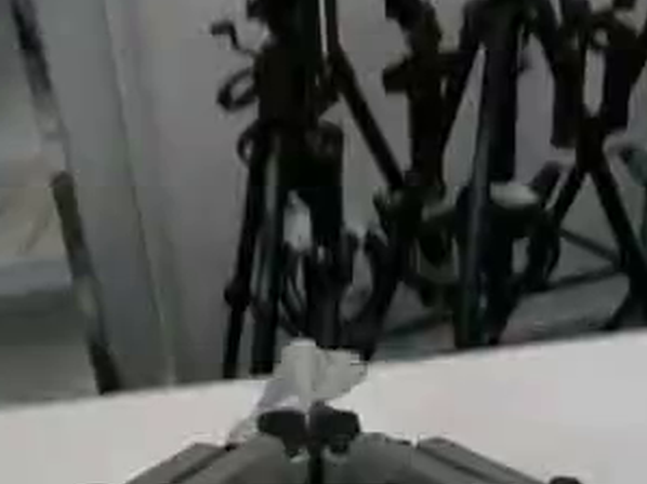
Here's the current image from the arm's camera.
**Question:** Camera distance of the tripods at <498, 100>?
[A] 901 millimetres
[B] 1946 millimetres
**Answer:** A

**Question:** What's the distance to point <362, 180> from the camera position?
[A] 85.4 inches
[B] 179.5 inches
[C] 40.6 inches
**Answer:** C

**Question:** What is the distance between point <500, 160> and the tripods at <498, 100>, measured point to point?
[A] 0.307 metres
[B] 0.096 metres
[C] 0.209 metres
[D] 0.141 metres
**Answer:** B

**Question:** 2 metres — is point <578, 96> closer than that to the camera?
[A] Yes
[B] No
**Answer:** A

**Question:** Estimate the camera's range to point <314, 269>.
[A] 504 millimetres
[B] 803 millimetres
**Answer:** B

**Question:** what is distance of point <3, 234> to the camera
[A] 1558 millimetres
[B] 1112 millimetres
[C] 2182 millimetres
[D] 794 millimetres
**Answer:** D

